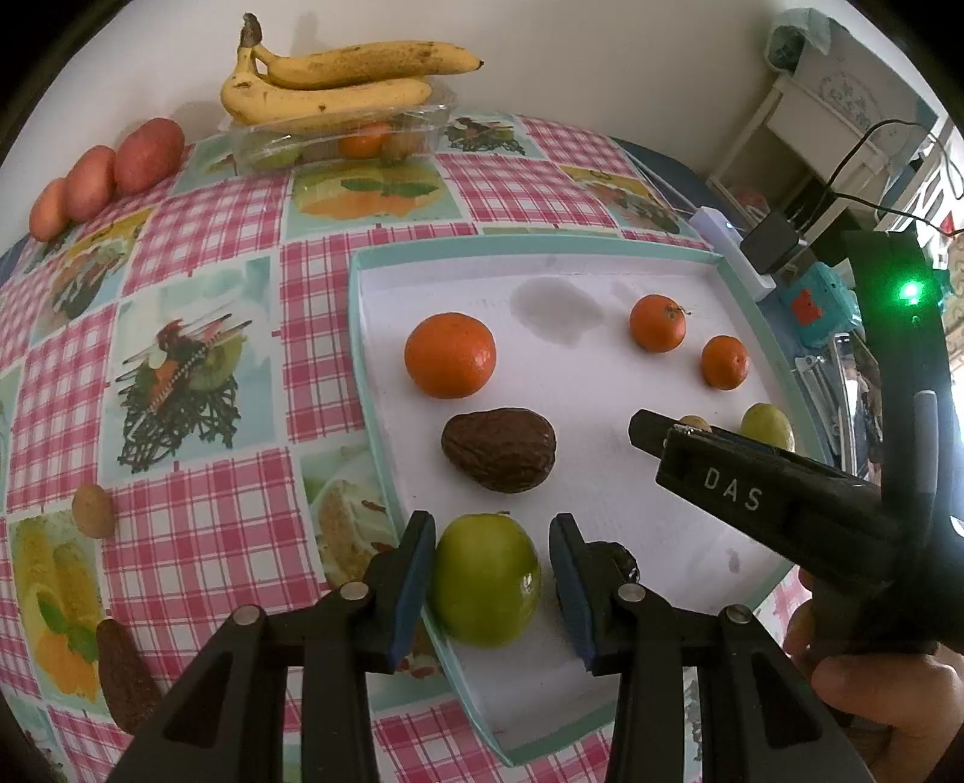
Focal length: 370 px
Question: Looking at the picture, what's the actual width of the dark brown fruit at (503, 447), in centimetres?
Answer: 4.4 cm

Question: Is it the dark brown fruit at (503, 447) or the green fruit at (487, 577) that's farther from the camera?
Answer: the dark brown fruit

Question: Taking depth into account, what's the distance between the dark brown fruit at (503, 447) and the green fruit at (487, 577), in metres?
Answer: 0.050 m

